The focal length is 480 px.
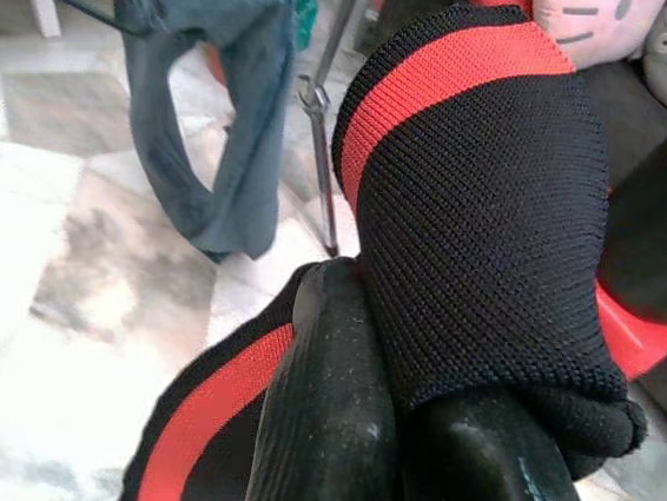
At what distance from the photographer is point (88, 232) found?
98.2 centimetres

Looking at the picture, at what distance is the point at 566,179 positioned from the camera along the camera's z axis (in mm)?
69

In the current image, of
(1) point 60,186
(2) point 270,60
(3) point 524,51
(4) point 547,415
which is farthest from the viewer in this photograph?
(1) point 60,186

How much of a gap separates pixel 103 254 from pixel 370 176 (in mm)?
1006

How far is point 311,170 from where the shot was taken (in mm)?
1241

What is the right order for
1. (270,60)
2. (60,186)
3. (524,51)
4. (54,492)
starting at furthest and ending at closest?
(60,186), (54,492), (270,60), (524,51)

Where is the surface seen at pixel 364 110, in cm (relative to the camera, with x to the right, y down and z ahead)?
(0.5, -2.5, 8.3)

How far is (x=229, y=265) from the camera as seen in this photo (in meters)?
1.045

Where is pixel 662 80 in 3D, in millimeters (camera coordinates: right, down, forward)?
(696, -359, 975)

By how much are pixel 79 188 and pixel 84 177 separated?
2.8 cm

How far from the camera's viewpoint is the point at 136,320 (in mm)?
928

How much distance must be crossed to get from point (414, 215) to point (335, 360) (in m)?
0.023

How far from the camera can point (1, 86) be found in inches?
42.33

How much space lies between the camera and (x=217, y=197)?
0.689 m

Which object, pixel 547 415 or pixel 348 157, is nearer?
pixel 547 415

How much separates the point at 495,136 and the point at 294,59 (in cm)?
42.0

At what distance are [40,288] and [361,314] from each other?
1.007m

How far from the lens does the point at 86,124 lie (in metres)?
1.094

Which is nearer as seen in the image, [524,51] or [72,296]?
[524,51]

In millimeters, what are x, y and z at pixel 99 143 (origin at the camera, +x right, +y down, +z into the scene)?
(-525, -242, 1082)

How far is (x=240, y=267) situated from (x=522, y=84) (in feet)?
3.296

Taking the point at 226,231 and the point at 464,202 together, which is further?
the point at 226,231

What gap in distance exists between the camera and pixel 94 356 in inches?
34.60
